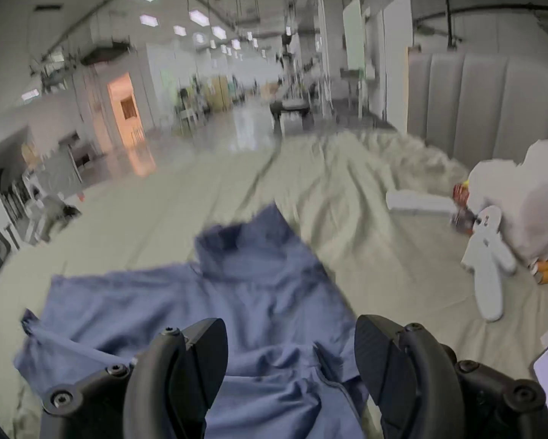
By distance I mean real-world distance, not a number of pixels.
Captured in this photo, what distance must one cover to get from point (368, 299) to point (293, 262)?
0.113 metres

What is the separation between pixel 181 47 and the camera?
16.906 feet

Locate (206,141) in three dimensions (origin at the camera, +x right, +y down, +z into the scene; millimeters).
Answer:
(-1221, -1386, 3604)

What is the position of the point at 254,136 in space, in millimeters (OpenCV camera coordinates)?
(-331, -1312, 3248)

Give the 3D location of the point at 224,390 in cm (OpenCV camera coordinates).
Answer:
(-5.7, 18.0, 18.0)

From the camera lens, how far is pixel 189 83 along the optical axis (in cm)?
578.6

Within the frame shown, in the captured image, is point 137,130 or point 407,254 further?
point 137,130

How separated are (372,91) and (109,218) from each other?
4.005 meters

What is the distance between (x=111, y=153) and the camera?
5514mm

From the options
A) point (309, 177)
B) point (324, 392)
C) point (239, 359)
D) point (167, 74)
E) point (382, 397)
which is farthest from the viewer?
point (167, 74)

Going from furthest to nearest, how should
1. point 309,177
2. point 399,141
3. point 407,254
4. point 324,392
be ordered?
point 399,141 > point 309,177 > point 407,254 > point 324,392

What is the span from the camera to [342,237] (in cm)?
34.0

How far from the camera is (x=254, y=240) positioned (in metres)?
0.343

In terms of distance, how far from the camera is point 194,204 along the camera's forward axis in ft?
1.709

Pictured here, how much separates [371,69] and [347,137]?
2972 millimetres

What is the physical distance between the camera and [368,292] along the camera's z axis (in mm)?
251

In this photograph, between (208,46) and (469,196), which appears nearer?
(469,196)

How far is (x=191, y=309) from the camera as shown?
27.5 cm

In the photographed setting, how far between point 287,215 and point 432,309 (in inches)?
11.62

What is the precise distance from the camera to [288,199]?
0.463m

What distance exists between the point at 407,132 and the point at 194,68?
23.960 ft

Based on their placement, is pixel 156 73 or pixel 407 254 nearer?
pixel 407 254

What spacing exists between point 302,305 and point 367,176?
1.233 feet
